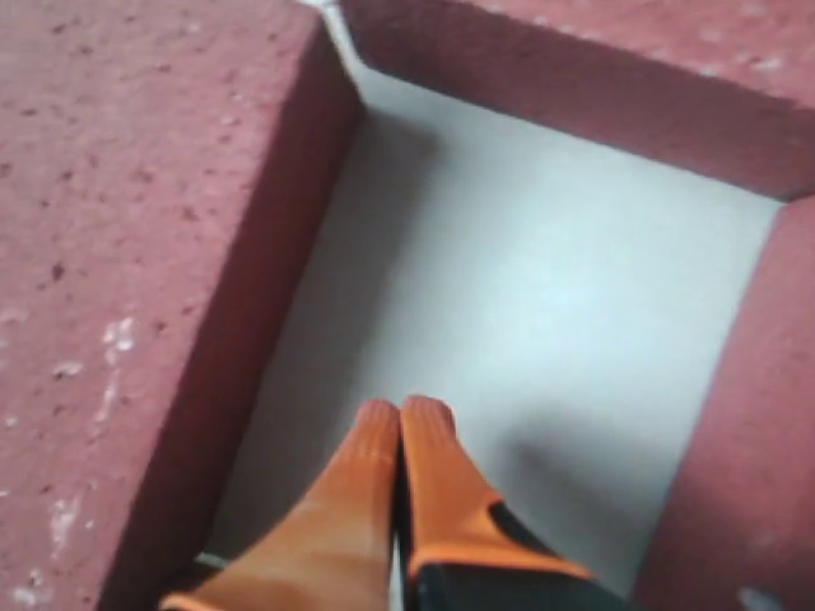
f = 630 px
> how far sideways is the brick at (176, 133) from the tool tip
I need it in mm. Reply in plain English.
Taken left-right from the claw, the brick at (176, 133) is located 42 mm to the left.
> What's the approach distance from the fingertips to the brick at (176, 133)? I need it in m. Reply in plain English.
In the pointing direction, the distance still to close between the jaws and the brick at (176, 133) is 0.019 m.
